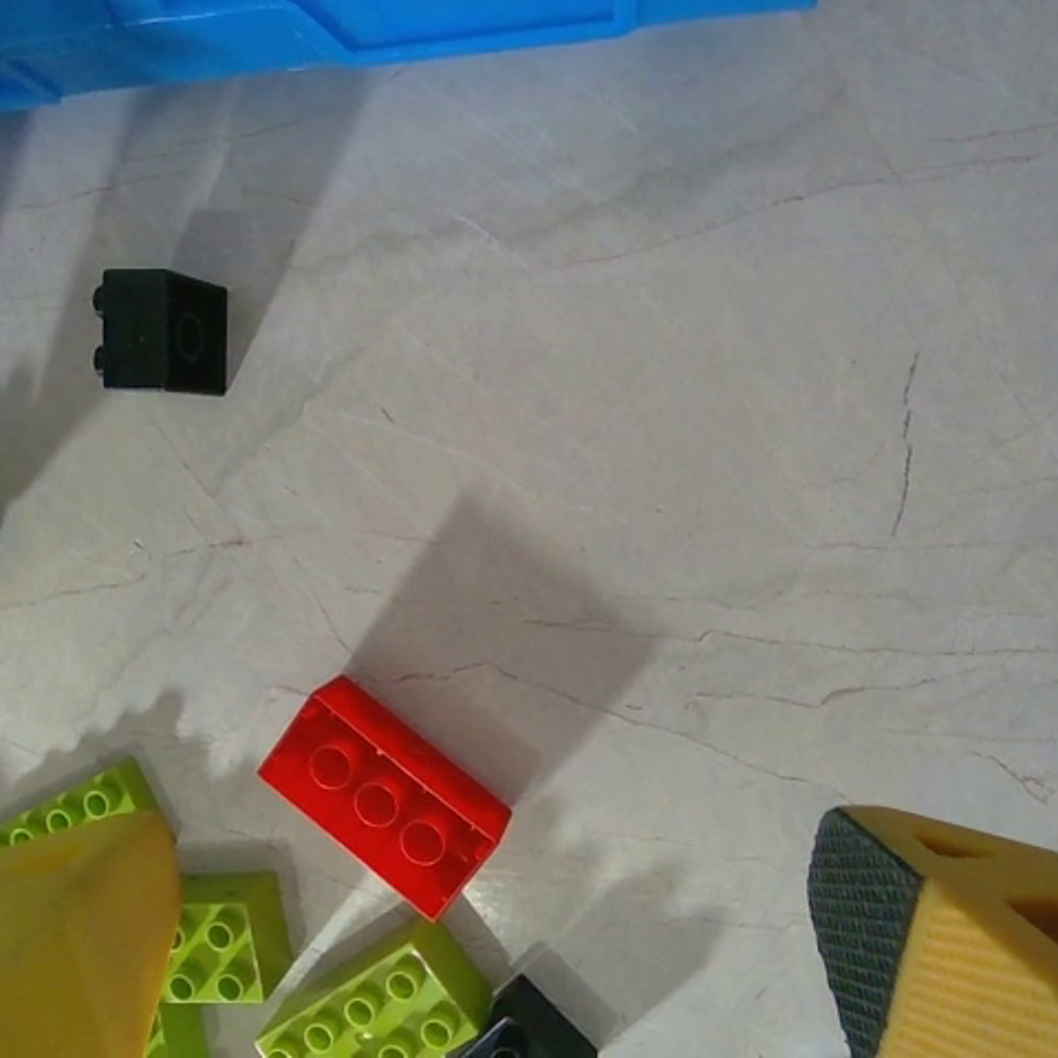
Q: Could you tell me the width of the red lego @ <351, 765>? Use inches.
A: 1.4 in
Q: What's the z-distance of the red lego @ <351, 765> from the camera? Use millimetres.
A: 237 mm
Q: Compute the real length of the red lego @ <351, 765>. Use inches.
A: 2.5 in
